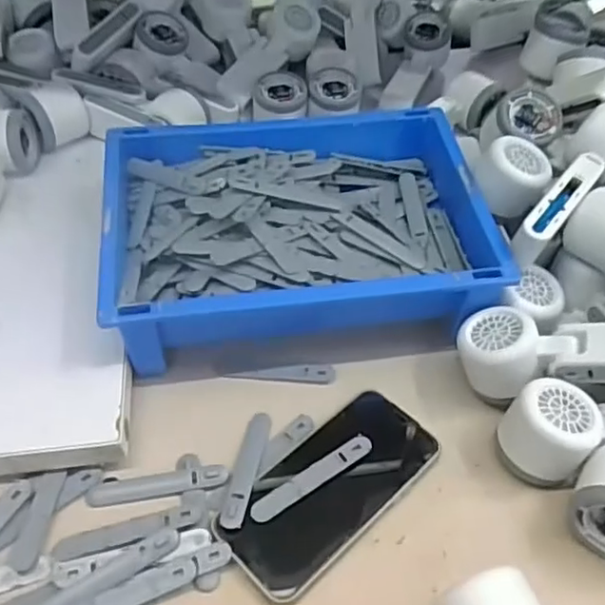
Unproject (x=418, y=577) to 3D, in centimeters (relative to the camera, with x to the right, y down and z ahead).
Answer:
(7.3, 17.5, 39.6)

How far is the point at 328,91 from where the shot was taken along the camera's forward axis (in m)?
0.670

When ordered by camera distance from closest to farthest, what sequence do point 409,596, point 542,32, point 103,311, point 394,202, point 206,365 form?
point 409,596, point 103,311, point 206,365, point 394,202, point 542,32

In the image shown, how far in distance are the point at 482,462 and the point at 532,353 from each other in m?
0.087

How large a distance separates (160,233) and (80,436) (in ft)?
0.560

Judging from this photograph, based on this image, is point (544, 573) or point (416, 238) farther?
point (416, 238)

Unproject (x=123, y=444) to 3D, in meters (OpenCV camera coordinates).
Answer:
(-0.122, 0.097, 0.424)

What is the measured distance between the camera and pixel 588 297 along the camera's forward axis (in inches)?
20.06

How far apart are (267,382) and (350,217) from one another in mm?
153

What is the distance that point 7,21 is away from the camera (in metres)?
0.752

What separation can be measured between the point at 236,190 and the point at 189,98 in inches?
8.58

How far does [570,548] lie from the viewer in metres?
0.409

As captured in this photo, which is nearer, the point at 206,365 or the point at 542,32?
the point at 206,365

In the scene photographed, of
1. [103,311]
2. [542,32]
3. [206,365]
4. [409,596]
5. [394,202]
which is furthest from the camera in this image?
[542,32]

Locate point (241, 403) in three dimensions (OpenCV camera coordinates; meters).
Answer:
(-0.048, 0.079, 0.483)

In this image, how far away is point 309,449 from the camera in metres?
0.446

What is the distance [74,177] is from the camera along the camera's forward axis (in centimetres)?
62.0

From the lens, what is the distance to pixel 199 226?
19.70 inches

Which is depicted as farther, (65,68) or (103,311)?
(65,68)

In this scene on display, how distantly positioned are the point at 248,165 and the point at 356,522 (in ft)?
0.989

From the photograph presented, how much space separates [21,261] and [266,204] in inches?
8.60

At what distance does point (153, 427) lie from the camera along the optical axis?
0.464 meters

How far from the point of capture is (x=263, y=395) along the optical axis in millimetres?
489
